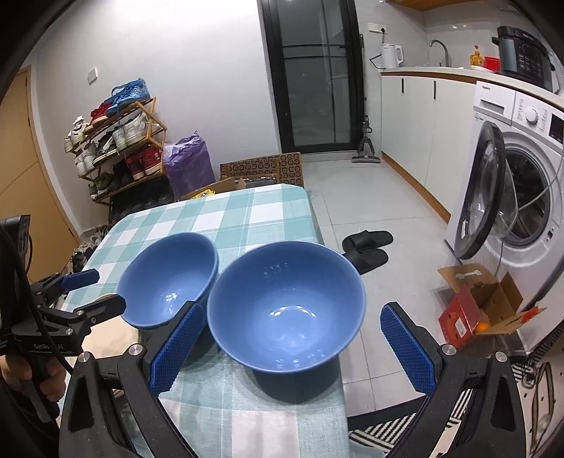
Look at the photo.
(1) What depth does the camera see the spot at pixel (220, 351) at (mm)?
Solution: About 259 mm from the camera.
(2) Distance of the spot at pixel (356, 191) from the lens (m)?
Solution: Approximately 1.433 m.
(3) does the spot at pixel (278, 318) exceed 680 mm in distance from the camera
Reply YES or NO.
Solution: NO
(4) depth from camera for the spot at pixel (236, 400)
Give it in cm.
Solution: It's about 20.5 cm away.
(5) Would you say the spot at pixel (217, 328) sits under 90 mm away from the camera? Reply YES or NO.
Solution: NO
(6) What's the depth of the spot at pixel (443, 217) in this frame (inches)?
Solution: Around 42.5 in.
